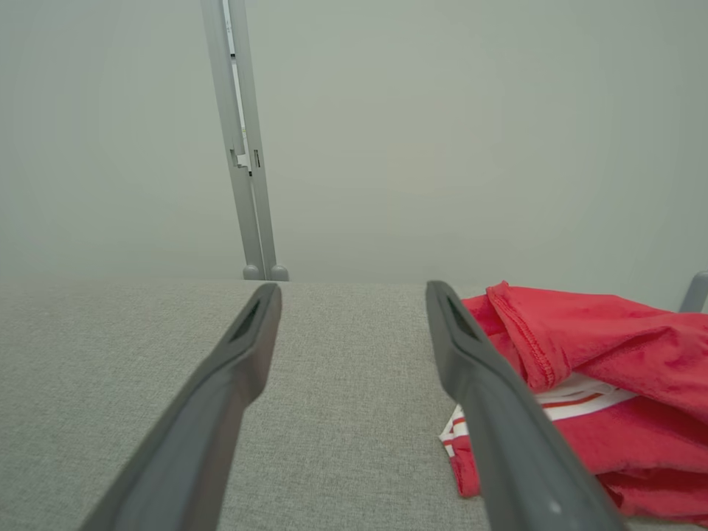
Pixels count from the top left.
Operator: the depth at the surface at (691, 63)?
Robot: 24.8 in
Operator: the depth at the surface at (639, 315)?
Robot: 11.8 in
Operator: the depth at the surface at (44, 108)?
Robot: 29.0 in
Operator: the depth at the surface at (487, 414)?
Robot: 2.8 in
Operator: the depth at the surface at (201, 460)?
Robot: 2.4 in
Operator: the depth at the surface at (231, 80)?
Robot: 27.5 in
